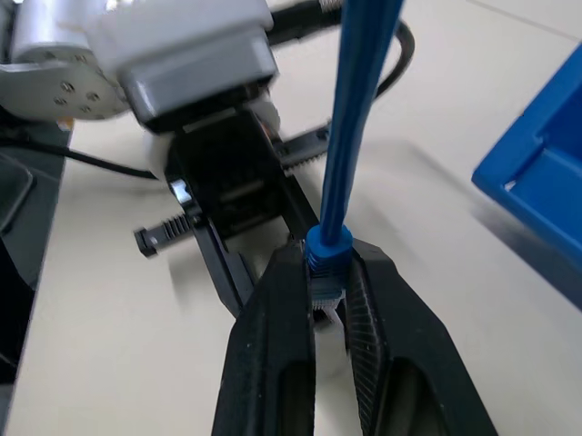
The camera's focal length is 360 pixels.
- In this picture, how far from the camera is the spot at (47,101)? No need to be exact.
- 18cm.
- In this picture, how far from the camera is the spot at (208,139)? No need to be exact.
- 14cm.
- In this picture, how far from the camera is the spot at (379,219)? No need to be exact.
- 19cm.
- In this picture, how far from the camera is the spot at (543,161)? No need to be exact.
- 14cm.
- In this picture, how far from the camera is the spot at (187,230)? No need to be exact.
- 15cm.
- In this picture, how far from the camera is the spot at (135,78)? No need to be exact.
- 9cm.
